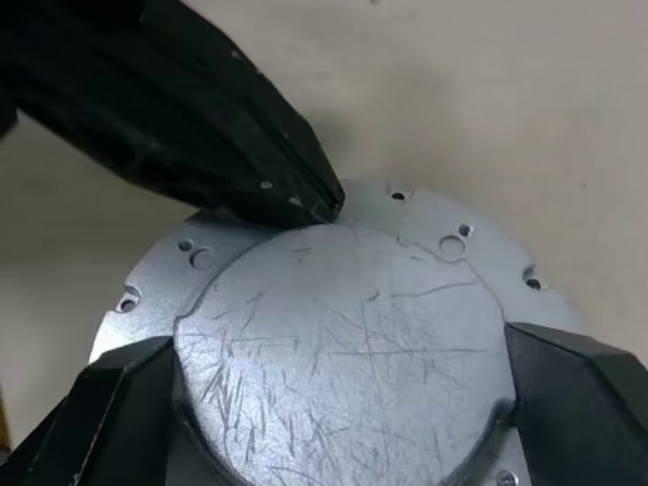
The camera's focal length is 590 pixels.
The spot at column 534, row 336 sits 9.2 centimetres from the camera.
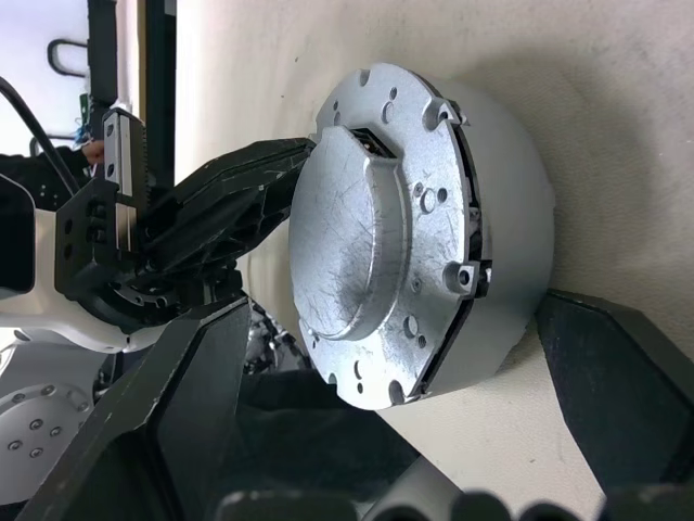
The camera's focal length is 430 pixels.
The spot at column 205, row 236 sits 13.6 centimetres from the camera.
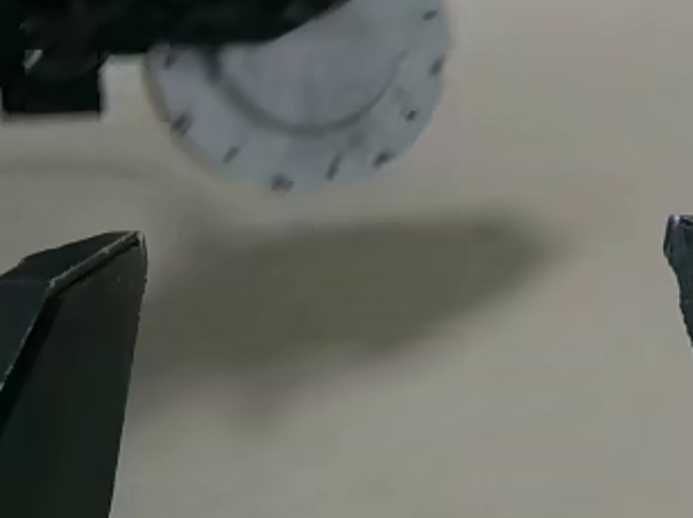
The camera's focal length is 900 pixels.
The spot at column 338, row 494 sits 23.6 centimetres from the camera.
